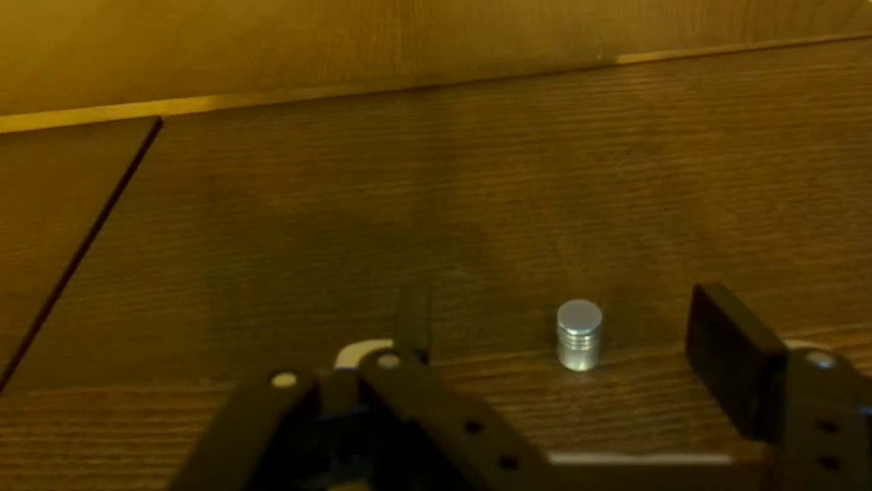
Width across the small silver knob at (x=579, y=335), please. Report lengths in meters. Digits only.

0.012

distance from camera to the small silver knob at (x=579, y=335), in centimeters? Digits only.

17.3

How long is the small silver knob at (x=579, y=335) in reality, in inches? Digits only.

0.8

